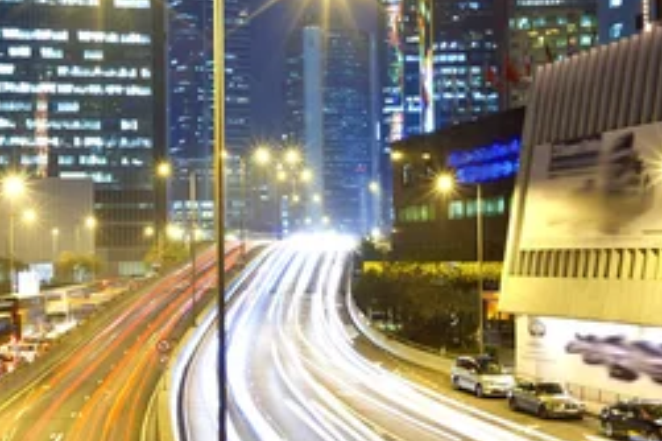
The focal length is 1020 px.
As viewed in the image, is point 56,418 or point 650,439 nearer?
point 650,439

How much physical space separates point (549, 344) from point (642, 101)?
13388mm

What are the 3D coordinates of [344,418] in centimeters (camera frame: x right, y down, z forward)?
(56, 849, 4351)

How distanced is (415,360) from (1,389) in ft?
86.2

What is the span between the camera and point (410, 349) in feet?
227

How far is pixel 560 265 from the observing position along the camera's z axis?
51.4 meters

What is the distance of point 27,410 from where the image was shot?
49.0 m

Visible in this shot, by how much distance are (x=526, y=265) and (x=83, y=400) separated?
79.7ft

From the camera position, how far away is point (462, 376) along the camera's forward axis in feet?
171

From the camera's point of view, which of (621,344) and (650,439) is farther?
(621,344)

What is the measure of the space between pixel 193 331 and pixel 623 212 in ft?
129

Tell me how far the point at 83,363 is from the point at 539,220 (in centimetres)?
3130

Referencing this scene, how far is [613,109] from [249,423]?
75.3 feet

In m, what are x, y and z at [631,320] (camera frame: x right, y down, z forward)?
(13.33, 4.46, 45.31)

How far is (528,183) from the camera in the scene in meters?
55.1

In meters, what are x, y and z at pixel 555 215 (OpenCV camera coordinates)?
(11.42, -0.25, 52.12)

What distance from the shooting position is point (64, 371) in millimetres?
63333

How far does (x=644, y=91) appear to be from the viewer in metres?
47.1

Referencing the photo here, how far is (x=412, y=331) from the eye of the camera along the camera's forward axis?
79401mm

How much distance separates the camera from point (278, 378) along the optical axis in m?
57.1
